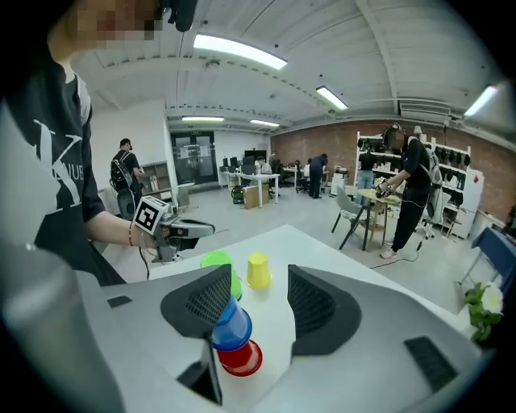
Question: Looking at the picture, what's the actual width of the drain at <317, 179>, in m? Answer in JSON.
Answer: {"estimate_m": null}

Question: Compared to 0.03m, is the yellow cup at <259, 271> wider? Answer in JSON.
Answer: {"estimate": true}

